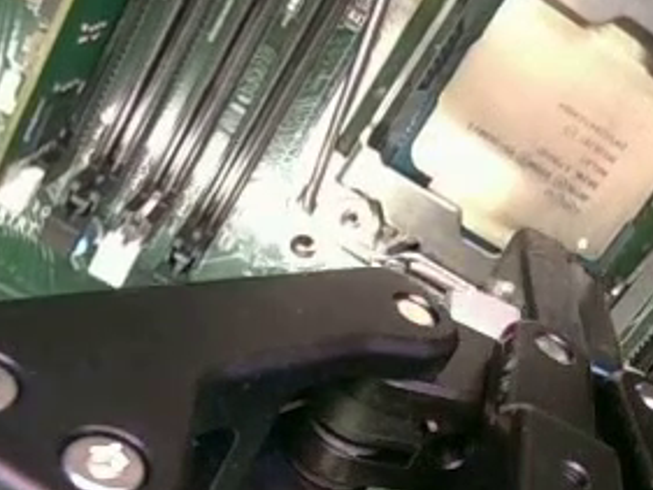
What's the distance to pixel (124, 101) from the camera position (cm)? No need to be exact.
18 centimeters.
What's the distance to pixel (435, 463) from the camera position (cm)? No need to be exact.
11 centimeters.
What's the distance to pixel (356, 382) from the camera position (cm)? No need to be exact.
11 centimeters.
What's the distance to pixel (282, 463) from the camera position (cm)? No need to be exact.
11 centimeters.
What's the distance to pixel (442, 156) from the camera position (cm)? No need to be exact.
18 centimeters.
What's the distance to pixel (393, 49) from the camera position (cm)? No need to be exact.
17 centimeters.
